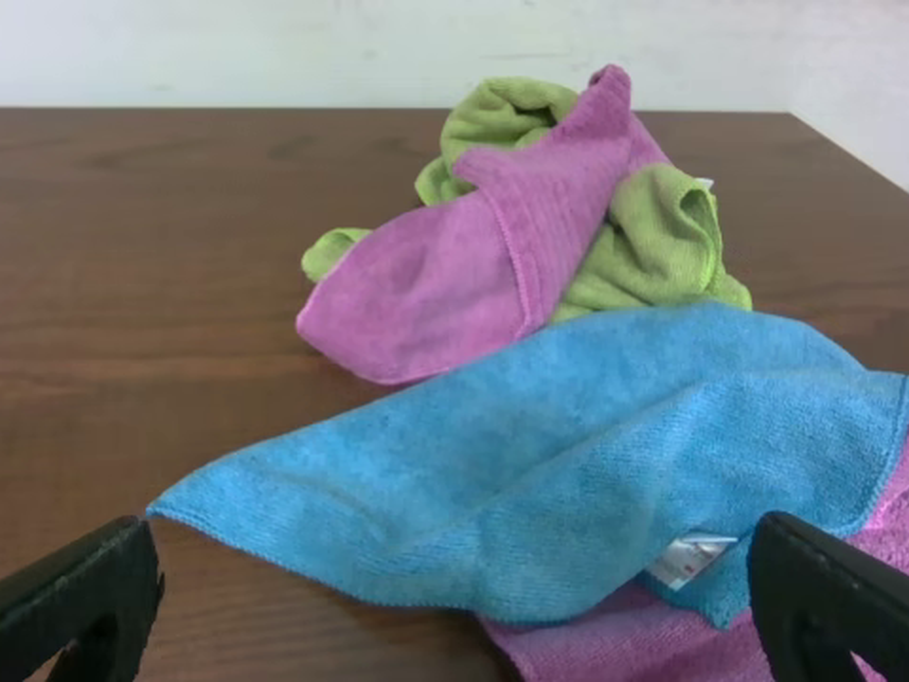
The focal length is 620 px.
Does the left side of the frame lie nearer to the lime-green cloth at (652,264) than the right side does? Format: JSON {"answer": "no"}
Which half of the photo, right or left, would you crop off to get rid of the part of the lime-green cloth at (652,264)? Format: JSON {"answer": "right"}
